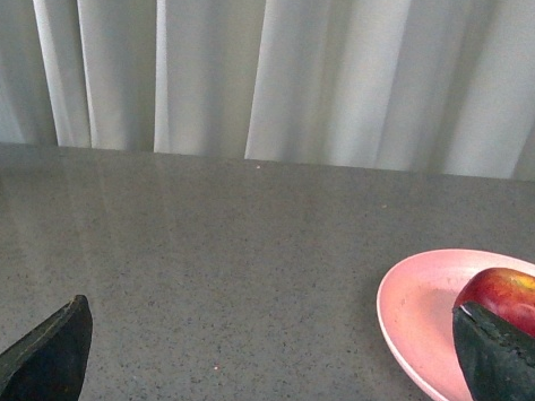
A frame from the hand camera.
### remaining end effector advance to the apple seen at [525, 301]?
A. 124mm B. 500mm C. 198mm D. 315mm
C.

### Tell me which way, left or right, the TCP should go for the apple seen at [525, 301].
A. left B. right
B.

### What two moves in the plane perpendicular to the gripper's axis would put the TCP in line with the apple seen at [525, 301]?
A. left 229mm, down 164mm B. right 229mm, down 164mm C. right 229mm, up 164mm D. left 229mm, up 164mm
B.

